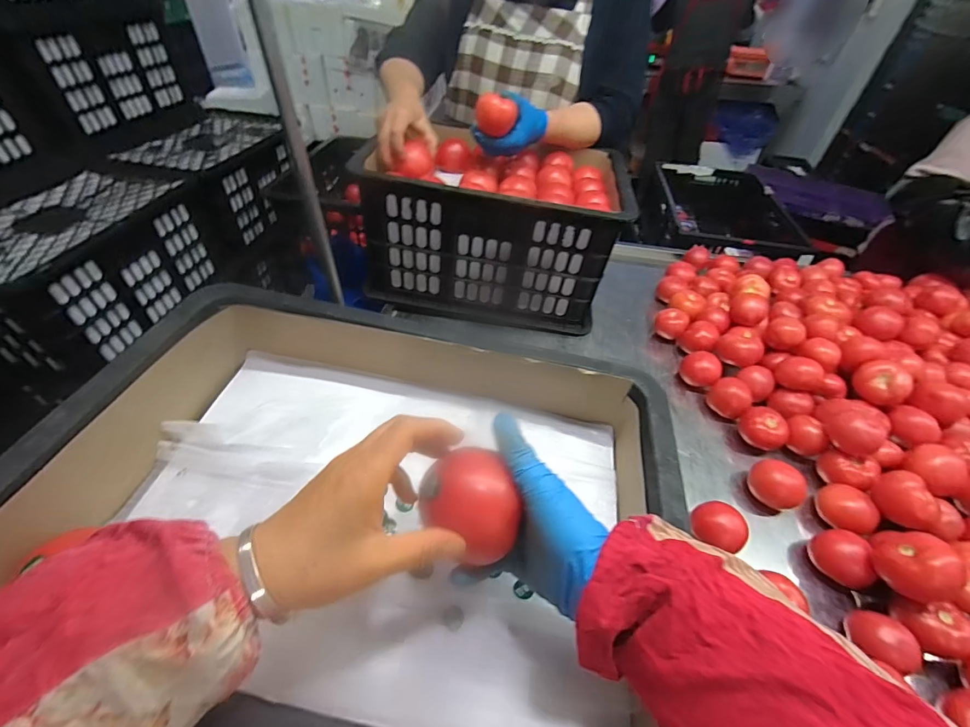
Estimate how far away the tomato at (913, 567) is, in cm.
47.6
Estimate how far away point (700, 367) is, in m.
0.731
